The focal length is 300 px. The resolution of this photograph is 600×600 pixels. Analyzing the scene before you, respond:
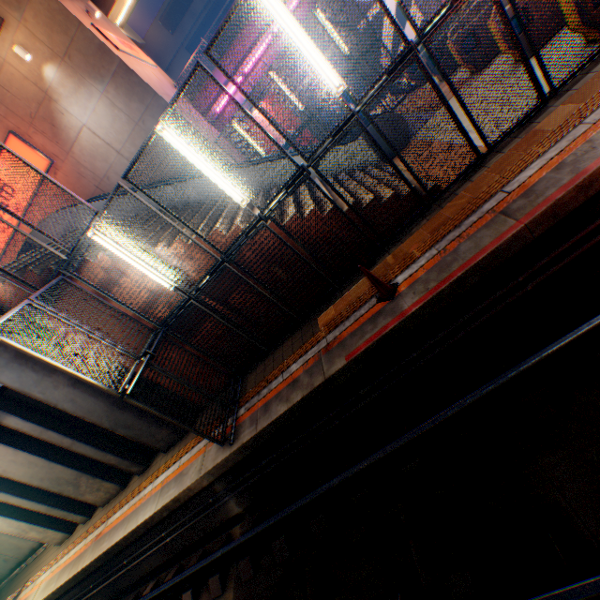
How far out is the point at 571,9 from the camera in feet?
17.3

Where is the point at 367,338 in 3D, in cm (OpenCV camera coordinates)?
(123, 70, 542)

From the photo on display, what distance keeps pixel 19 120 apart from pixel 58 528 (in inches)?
631

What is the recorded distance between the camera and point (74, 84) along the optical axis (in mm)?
11703

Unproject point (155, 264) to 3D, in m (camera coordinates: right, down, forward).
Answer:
(-3.30, -0.80, 6.83)

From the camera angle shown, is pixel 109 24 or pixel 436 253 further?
pixel 109 24

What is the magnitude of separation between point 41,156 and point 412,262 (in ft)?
51.6

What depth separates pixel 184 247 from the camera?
21.0 feet

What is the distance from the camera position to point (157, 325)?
24.1 feet

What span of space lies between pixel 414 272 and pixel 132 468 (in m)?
10.4

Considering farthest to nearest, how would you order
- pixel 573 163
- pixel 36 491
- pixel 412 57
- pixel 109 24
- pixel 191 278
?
pixel 109 24 > pixel 36 491 > pixel 191 278 > pixel 412 57 > pixel 573 163

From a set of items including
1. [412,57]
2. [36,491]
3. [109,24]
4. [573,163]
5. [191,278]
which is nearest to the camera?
[573,163]

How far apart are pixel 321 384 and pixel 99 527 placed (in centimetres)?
985

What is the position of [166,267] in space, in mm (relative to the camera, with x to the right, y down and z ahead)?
(-2938, -711, 6598)

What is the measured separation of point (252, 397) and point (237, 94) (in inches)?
617

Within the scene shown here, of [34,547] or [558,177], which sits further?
[34,547]

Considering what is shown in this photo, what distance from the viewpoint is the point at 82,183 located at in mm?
13469

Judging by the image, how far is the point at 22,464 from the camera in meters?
9.17

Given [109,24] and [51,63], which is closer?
[51,63]

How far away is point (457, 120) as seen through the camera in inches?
218

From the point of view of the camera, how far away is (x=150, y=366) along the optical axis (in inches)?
265

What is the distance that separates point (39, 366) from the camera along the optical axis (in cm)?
734

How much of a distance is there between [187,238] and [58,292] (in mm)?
3338
